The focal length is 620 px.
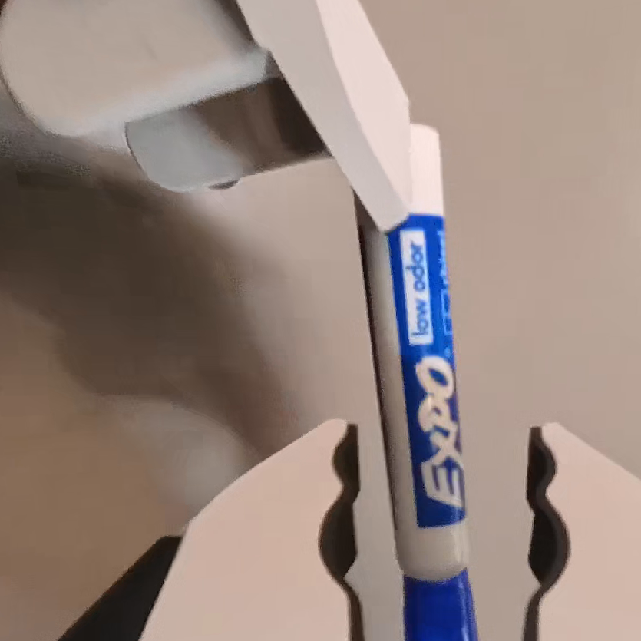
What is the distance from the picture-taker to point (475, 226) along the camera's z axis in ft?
0.845

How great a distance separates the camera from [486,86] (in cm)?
30.0

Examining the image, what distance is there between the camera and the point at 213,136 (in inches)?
6.67

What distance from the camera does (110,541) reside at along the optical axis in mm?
166

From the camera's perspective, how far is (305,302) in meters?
0.218

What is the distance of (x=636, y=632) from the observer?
0.216 ft

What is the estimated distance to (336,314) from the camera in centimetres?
22.0

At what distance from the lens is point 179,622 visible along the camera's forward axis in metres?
0.078

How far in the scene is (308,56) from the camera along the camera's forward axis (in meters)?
0.112

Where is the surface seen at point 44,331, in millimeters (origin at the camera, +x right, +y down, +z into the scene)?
(-72, 7, 191)
